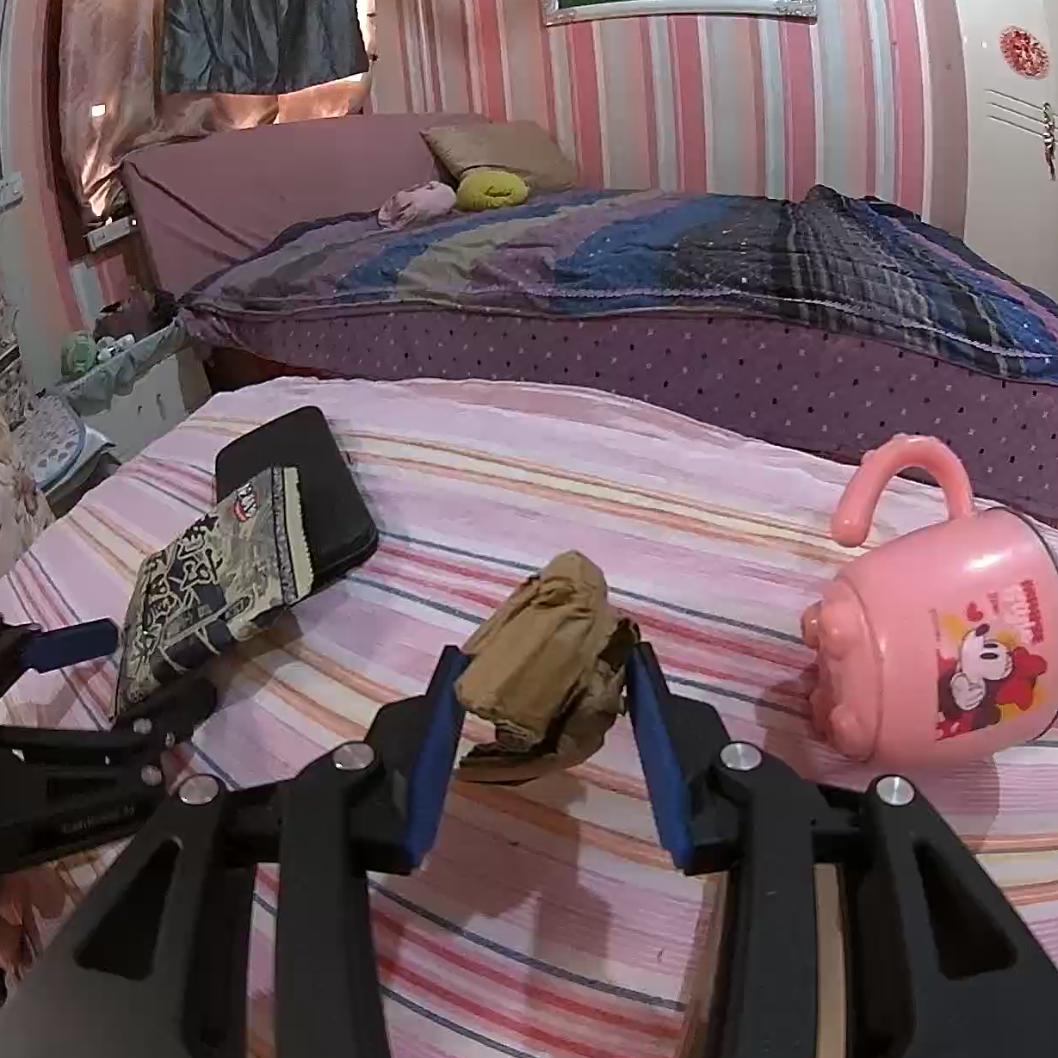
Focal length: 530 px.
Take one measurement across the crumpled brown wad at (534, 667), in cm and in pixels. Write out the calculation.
Real size ≈ 3.3 cm
Opposite edges: (468, 659), (623, 679)
Apparent size = √((623 - 468)² + (679 - 659)²) = 156 px
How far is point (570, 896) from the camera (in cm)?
11.8
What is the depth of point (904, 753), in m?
0.104
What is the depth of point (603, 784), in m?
0.145
